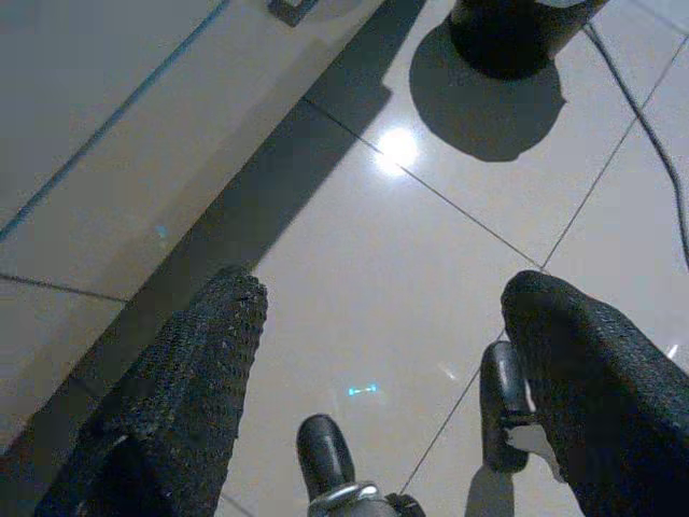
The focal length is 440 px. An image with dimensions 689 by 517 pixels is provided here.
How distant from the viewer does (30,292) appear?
367 mm

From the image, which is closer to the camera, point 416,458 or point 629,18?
point 416,458

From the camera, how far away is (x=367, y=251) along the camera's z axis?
0.699m

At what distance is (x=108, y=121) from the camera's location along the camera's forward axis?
1.020 feet

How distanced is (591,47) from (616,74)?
0.067m

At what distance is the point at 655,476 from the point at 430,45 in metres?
0.821

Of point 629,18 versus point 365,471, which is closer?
point 365,471

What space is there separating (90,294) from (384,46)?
0.605 meters

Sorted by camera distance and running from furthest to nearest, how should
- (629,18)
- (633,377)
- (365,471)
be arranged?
1. (629,18)
2. (365,471)
3. (633,377)

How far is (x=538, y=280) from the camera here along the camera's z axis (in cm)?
9.3

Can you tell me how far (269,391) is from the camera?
0.650 m

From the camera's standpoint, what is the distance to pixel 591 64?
790 mm

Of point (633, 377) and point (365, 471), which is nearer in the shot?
point (633, 377)

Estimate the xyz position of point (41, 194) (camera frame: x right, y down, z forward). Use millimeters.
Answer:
(-210, -44, 302)

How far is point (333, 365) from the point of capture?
663 mm

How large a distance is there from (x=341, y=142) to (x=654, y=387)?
0.700 m

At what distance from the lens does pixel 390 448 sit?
64.7 cm

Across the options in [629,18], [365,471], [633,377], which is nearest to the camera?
[633,377]

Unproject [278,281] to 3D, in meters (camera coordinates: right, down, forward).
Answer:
(-0.105, 0.036, 0.680)

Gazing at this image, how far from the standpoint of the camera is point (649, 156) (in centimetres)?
76.7

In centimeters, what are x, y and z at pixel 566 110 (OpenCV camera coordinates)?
(39.0, -26.2, 77.1)

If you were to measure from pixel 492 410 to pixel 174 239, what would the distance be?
0.519 metres

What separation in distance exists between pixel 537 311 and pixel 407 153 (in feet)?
2.207
